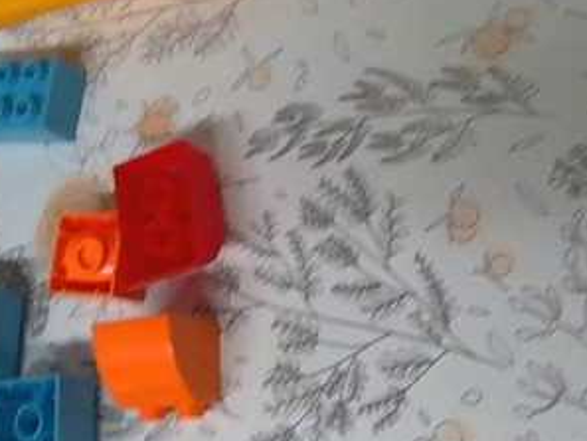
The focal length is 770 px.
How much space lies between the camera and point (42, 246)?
0.327 m

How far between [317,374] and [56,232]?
13.4 centimetres

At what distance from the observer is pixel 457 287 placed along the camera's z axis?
0.245 m

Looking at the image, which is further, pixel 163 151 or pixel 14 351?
pixel 14 351

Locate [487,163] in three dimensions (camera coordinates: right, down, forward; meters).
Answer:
(0.063, -0.019, 0.249)

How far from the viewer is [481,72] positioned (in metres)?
0.257

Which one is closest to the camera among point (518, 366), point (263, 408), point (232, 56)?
point (518, 366)

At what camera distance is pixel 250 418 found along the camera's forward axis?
0.877ft

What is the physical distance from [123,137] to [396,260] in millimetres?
132

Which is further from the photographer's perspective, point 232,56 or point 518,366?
point 232,56

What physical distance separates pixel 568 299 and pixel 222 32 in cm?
17.0

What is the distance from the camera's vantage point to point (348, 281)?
26.2cm

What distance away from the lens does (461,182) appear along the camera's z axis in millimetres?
252

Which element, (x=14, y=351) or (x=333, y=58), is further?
(x=14, y=351)

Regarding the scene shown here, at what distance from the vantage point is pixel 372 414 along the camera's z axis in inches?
9.76

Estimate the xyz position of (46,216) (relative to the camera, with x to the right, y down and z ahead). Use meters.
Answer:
(-0.104, -0.002, 0.330)

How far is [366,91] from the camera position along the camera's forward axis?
0.275 metres

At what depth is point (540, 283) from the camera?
0.765 feet

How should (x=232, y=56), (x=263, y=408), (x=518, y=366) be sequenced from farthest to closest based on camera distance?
(x=232, y=56) → (x=263, y=408) → (x=518, y=366)

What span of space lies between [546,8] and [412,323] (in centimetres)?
11.3

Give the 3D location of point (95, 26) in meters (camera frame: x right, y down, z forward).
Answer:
(-0.087, -0.086, 0.343)

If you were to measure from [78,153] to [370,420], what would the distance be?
0.170 meters

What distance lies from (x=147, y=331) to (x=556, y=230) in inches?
5.30
